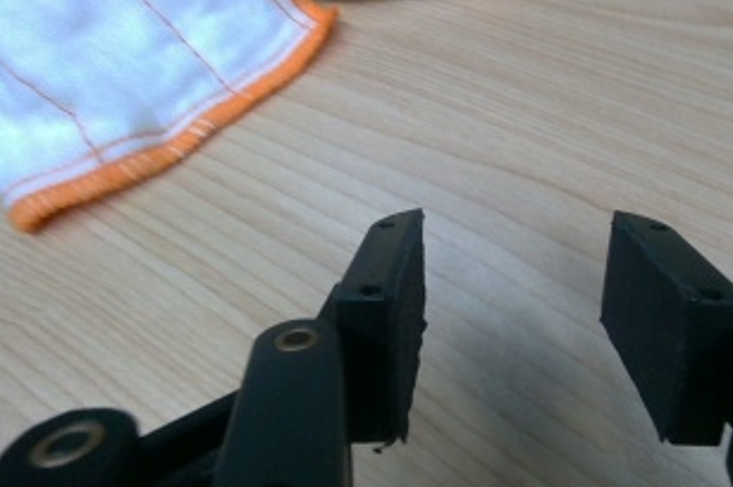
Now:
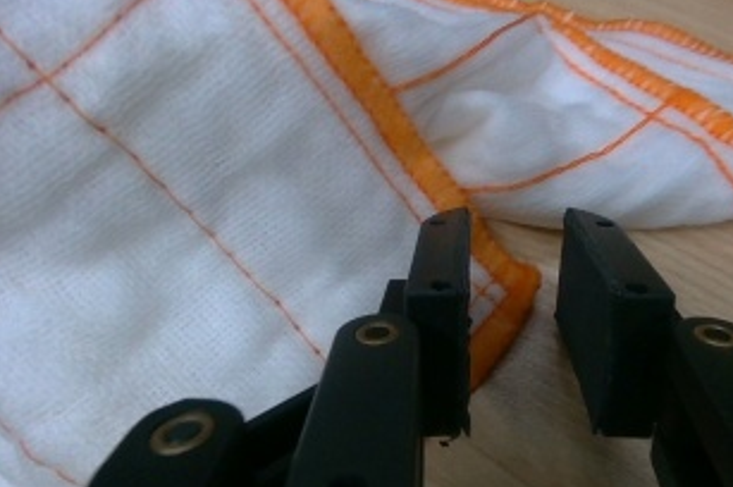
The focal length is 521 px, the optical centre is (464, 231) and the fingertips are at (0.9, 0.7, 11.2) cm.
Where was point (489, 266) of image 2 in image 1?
[307, 12]
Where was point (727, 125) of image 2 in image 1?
out of view
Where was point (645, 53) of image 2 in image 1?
out of view
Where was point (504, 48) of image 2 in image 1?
out of view
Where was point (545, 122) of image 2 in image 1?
out of view
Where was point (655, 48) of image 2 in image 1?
out of view
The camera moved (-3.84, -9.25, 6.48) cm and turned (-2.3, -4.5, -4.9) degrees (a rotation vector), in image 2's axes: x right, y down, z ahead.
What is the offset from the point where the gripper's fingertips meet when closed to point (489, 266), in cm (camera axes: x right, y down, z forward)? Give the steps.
Same point in image 1: (307, 12)
Lens distortion: small
With the camera's turn undone = (307, 12) rotated by (2.3, 4.5, 4.9) degrees = (368, -20)
Disparity in y = -20 - 266 = -286 px
Pixels from centre = -20 - 231 = -251 px
Depth = (focal length · move down - pixels from centre · move ahead) / disparity = (521 · (-9.25) - (-251) · 6.48) / (-286) = (-4819.25 - (-1626.48)) / (-286) = -3192.77 / (-286) = 11.2 cm
Right of the camera = (x - centre x) · depth / focal length = (489 - 464) · 11.2 / 521 = 0.5 cm
Down from the camera = (y - centre y) · depth / focal length = (266 - 231) · 11.2 / 521 = 0.8 cm
From the fingertips = (right, down, depth) - fingertips = (0.5, 0.8, 11.2) - (0.9, 0.7, 11.2) = (-0.4, 0.1, 0.0) cm
Would the fingertips close on that exact spot? yes
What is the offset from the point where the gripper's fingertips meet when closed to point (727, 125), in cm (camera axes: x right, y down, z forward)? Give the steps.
Same point in image 1: out of view, so can't triangulate
Estimated depth ≈ 12.2 cm
Right of the camera = (x - centre x) · depth / focal length = (727 - 464) · 12.2 / 521 = 6.2 cm
Down from the camera = (y - centre y) · depth / focal length = (125 - 231) · 12.2 / 521 = -2.5 cm
From the fingertips = (right, down, depth) - fingertips = (6.2, -2.5, 12.2) - (0.9, 0.7, 11.2) = (5.3, -3.2, 1.0) cm
Would the fingertips close on that exact spot? no
